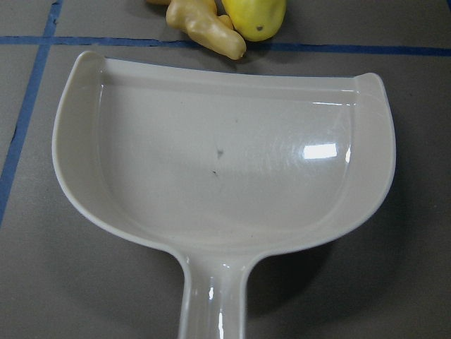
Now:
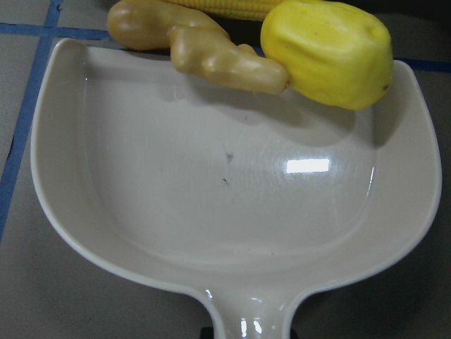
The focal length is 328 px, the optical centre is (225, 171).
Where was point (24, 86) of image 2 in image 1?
[25, 85]
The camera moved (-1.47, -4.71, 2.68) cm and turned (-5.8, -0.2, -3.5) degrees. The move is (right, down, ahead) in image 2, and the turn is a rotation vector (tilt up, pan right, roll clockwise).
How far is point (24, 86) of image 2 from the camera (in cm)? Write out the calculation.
Same point in image 1: (25, 85)
Lens distortion: small
Without the rotation = (25, 85) rotated by (5.8, 0.2, 3.5) degrees = (27, 36)
Parallax in y = 36 - 86 = -50 px
Pixels from centre = 36 - 171 = -135 px
Depth = (focal length × move down - pixels from centre × move ahead) / parallax = (328 × (-4.71) - (-135) × 2.68) / (-50) = (-1544.88 - (-361.8)) / (-50) = -1183.08 / (-50) = 23.7 cm
